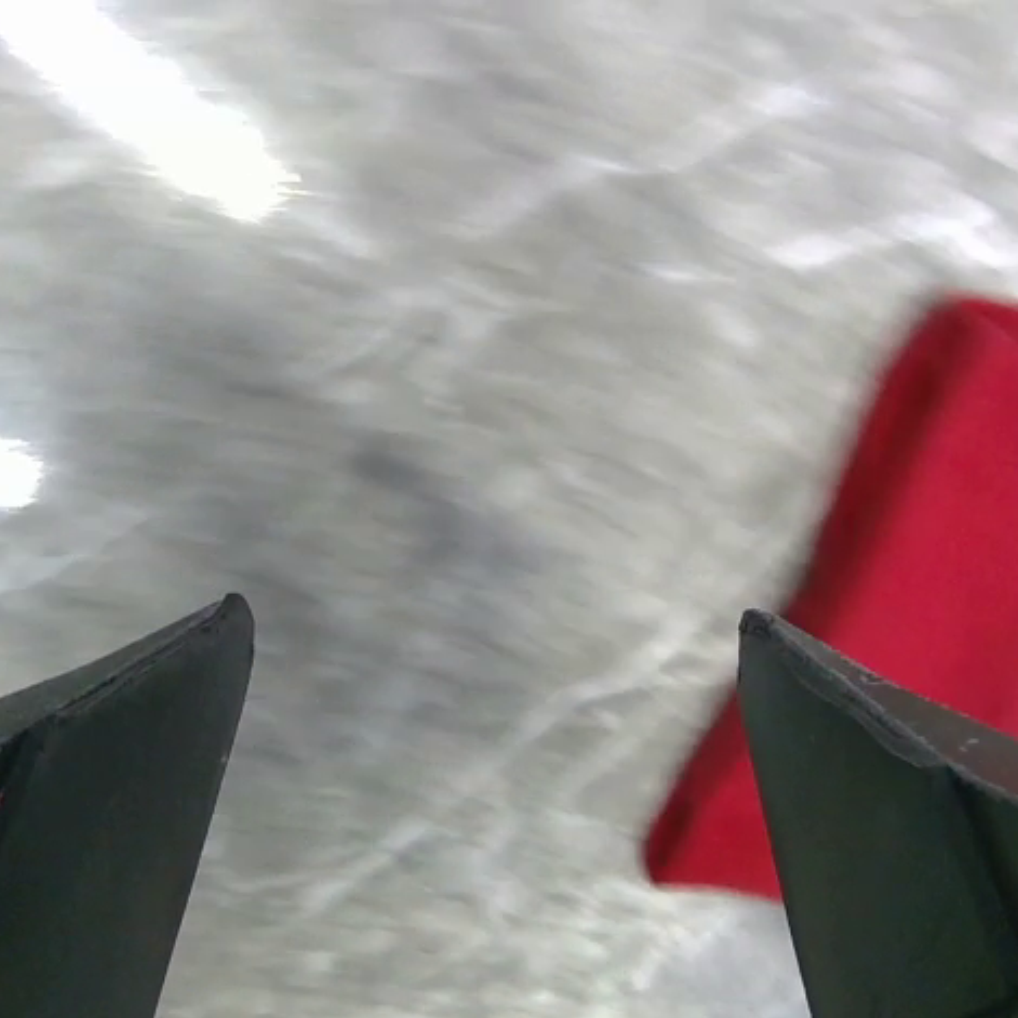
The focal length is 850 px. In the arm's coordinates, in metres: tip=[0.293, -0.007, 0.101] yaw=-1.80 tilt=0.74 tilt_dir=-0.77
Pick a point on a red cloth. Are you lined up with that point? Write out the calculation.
Red cloth: at (1012, 564)
Spot straight below the gripper: (363, 510)
Offset right in the picture: about 0.224 m
Offset up in the picture: about -0.035 m
Picture right, in the arm's axes = (cos(yaw), sin(yaw)) = (cos(-1.80), sin(-1.80)) = (-0.227, -0.974)
Picture up, in the arm's axes = (-sin(yaw), cos(yaw)) = (0.974, -0.227)
Move = offset right * picture right + offset up * picture up = 0.224 * (-0.227, -0.974) + (-0.035) * (0.974, -0.227) = (-0.085, -0.210) m
Target = tip + move = (0.293, -0.007) + (-0.085, -0.210) = (0.208, -0.217) m
Distance to move = sqrt((-0.085)^2 + (-0.210)^2) = 0.227 m
Lined up (within 0.02 m)? 0.227 >= 0.02, so no
